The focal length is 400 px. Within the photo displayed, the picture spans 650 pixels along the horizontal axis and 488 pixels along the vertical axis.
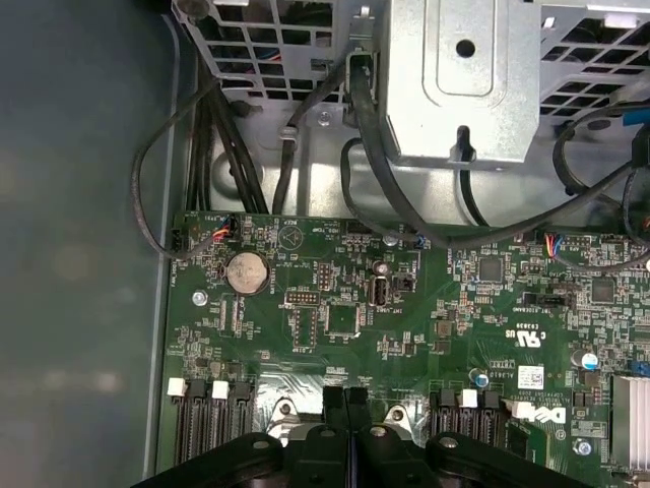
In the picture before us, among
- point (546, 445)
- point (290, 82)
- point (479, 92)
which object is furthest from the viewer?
point (290, 82)

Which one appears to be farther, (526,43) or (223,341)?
(223,341)

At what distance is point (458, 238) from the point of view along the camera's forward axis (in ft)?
0.636

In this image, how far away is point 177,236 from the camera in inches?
7.79

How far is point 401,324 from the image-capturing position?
0.664ft

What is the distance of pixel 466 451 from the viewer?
0.330ft

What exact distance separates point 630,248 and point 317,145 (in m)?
0.172

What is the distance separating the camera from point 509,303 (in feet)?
0.667

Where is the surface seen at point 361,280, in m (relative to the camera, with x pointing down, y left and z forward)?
(0.016, -0.019, 0.204)

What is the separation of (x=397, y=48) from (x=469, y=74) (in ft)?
0.079

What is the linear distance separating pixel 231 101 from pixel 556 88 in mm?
162

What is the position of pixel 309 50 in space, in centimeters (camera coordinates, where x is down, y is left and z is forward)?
(-8.1, 0.5, 16.5)

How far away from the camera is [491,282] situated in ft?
0.669

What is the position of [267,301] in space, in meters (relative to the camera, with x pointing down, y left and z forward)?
(0.027, 0.028, 0.203)

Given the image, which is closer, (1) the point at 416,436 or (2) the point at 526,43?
(2) the point at 526,43

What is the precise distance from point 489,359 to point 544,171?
10.8cm

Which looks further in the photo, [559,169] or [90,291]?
[559,169]

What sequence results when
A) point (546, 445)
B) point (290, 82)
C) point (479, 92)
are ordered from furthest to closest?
point (290, 82) > point (546, 445) > point (479, 92)

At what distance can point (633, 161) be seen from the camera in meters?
0.163

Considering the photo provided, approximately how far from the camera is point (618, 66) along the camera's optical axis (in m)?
0.164

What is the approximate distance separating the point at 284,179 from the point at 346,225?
0.044 meters

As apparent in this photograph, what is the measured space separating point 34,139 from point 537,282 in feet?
0.709

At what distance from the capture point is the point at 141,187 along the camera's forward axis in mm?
175
